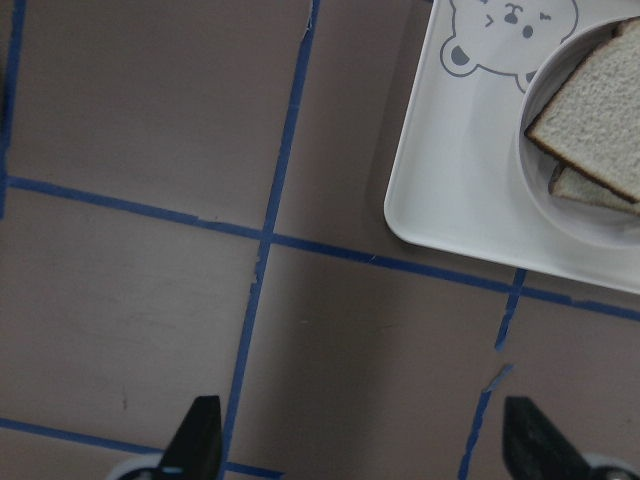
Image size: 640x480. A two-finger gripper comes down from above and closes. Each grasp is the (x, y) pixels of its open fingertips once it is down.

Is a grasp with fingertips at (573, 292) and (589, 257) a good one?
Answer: Yes

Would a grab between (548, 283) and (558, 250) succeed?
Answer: Yes

